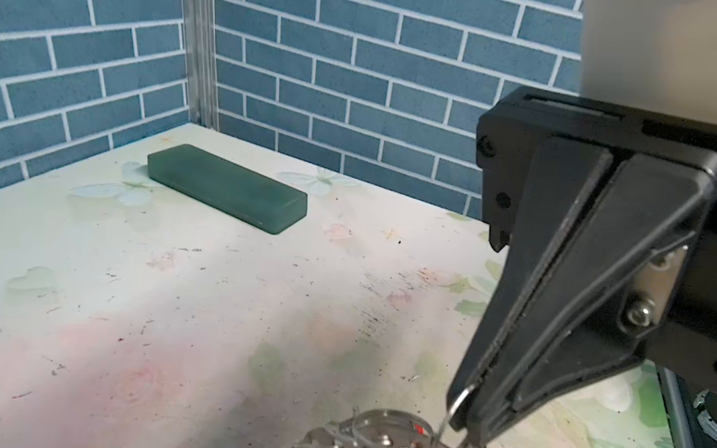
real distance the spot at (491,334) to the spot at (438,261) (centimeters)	44
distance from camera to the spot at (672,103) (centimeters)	11
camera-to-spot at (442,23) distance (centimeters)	62
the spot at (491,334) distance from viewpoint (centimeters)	9
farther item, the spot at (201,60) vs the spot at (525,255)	spot at (201,60)
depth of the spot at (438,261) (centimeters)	53
